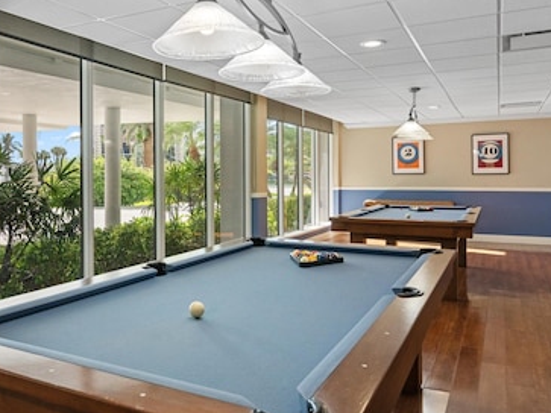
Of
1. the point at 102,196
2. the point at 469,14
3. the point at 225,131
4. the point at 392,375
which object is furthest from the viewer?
the point at 225,131

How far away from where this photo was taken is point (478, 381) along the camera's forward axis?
3.03 m

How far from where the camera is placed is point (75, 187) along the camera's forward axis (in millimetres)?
3849

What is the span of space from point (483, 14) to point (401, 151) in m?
6.75

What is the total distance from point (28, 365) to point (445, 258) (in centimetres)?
223

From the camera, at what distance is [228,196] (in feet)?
20.9

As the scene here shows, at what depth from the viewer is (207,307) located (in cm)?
181

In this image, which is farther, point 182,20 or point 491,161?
point 491,161

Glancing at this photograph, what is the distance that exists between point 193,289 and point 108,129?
300 cm

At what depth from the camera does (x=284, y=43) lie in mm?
3830

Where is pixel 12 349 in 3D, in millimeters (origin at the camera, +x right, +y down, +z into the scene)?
(-716, 390, 1250)

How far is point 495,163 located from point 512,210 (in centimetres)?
90

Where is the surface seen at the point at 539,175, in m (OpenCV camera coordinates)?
(4.64, -0.57, 9.00)

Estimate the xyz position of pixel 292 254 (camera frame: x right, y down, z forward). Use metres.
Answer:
(0.09, 0.29, 2.93)

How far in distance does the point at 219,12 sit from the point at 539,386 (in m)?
2.75

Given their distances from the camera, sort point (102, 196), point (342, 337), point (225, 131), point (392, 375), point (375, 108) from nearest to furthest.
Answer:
point (392, 375), point (342, 337), point (102, 196), point (225, 131), point (375, 108)

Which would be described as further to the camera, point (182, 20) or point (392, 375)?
point (182, 20)

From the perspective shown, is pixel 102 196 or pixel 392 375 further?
pixel 102 196

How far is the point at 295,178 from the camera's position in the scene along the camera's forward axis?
850 centimetres

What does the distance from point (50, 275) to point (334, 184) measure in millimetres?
7373

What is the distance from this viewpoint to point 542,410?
268 centimetres

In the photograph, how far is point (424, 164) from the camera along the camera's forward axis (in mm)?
9792

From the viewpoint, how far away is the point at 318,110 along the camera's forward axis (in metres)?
7.93
